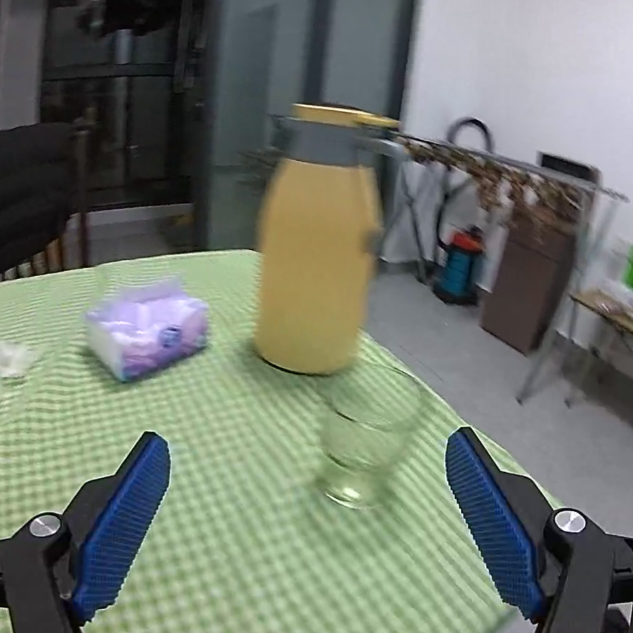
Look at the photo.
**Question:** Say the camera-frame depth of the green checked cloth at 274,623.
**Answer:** Roughly 24.8 centimeters.

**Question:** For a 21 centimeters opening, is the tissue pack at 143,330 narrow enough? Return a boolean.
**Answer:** True

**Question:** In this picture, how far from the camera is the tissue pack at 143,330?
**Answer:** Roughly 46.5 centimeters.

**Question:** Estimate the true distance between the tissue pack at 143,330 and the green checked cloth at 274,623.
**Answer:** Roughly 33.3 centimeters.

